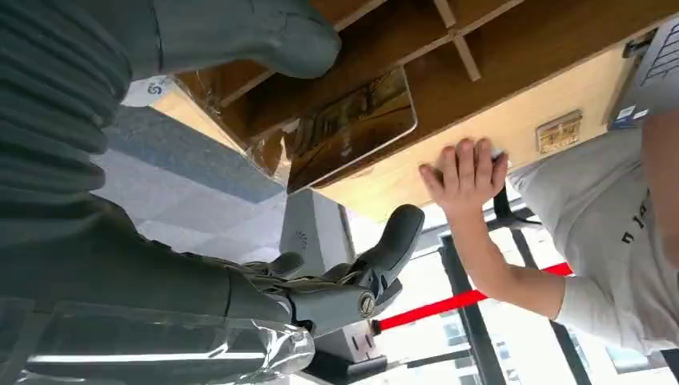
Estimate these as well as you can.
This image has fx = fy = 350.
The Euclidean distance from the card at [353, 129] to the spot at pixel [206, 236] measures 2548 millimetres.
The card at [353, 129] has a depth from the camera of 133 millimetres.
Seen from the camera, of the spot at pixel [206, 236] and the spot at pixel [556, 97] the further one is the spot at pixel [206, 236].
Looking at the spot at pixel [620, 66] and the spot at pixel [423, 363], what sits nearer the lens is the spot at pixel [620, 66].
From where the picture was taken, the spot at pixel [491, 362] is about 3053 millimetres away.
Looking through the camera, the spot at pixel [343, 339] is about 1187 millimetres away.
